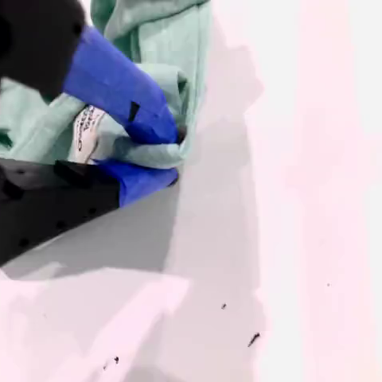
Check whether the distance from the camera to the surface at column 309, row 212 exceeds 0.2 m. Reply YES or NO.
NO
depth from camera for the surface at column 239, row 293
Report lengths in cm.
The depth is 13.2 cm.
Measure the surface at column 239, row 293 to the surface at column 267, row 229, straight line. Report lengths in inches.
Approximately 1.2 in.
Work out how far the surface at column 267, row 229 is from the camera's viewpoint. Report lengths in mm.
Its depth is about 131 mm.
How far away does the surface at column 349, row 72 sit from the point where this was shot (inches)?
I'd estimate 5.0 in.
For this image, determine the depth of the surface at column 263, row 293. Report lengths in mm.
Maybe 127 mm.
